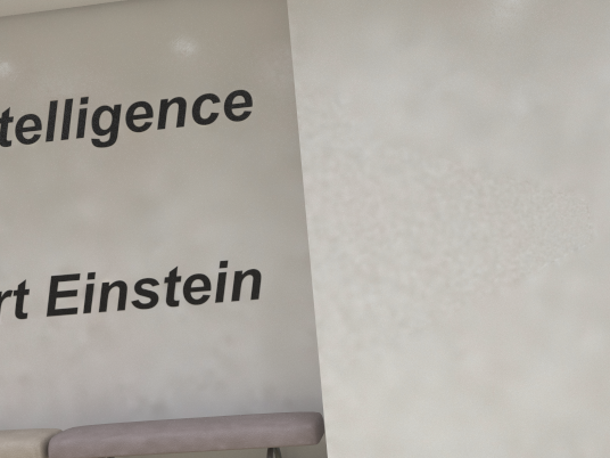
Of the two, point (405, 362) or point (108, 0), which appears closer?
point (405, 362)

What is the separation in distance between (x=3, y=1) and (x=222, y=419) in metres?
3.21

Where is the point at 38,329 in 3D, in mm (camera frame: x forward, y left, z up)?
(7260, 1941, -733)

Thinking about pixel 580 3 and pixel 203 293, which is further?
pixel 203 293

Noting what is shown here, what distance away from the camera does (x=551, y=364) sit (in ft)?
19.7

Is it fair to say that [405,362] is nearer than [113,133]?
Yes

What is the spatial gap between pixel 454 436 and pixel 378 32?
8.11 ft

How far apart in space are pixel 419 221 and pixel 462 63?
0.98 meters

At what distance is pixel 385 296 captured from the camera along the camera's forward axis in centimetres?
612

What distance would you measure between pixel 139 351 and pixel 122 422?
1.72 ft

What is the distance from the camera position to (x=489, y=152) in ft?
19.9

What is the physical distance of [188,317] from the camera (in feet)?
23.4

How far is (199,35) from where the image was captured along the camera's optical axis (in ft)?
23.4

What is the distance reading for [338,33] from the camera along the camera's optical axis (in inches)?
243

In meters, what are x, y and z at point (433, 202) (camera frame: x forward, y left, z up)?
(6.09, -0.77, 0.16)

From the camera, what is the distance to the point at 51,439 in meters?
6.70

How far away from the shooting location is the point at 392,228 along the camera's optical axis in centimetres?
612

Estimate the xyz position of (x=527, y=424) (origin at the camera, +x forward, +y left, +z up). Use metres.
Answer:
(6.02, -1.32, -1.16)

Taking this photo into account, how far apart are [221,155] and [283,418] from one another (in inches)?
74.4

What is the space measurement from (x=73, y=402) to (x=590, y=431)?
357 centimetres

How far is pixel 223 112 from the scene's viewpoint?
23.3ft
